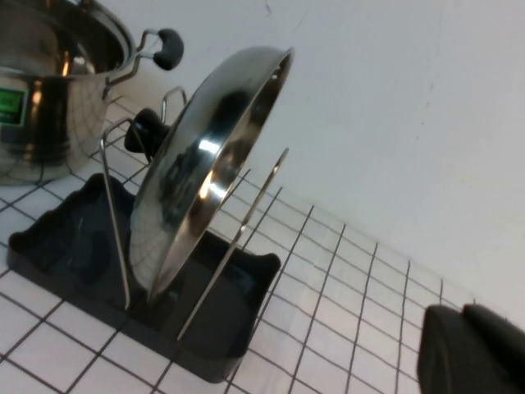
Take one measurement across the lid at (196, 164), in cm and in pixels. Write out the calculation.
Real size ≈ 18.2 cm
Endpoints: (133, 274), (265, 46)
Size in the image = sqrt((265 - 133)^2 + (274 - 46)^2) = 263 px
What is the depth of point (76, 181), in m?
0.503
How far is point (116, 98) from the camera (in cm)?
66.3
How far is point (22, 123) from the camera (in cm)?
41.8
